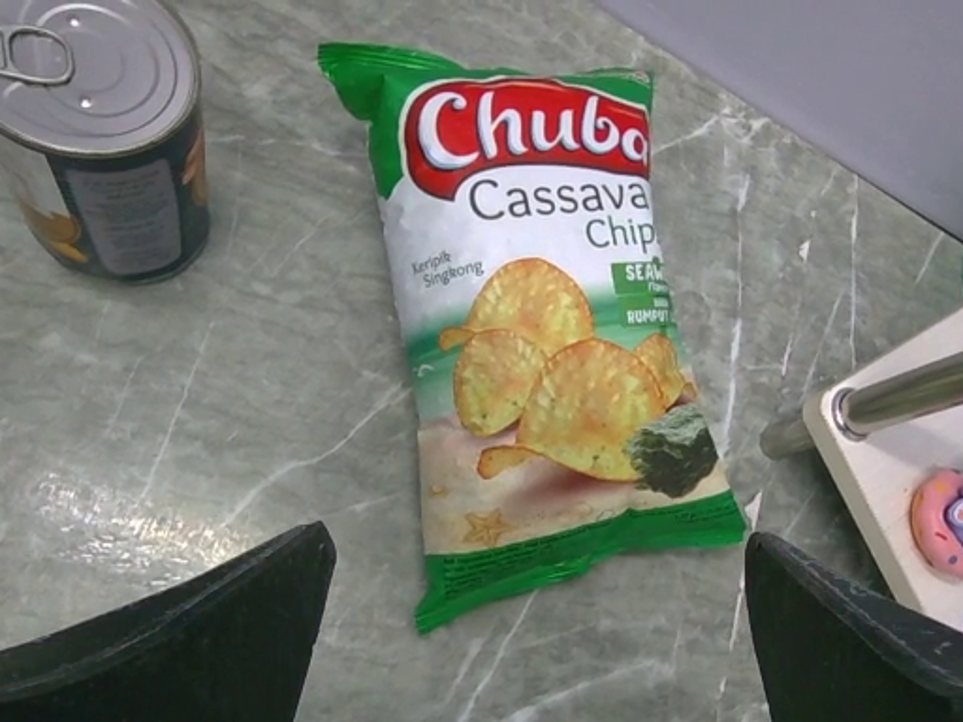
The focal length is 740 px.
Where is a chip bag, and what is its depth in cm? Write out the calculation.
Location: (568, 452)
Endpoints: (494, 70), (580, 572)
Apparent span = √((580 - 494)² + (572 - 70)²) = 509 px
True span ≈ 24.3 cm
Distance from the camera = focal length · true span / apparent span = 740 · 24.3 / 509 = 35.3 cm
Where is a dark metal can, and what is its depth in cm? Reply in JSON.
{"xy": [79, 89], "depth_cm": 24.4}
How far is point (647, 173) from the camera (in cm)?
35.9
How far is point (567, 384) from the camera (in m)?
0.33
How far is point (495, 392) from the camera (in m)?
0.32
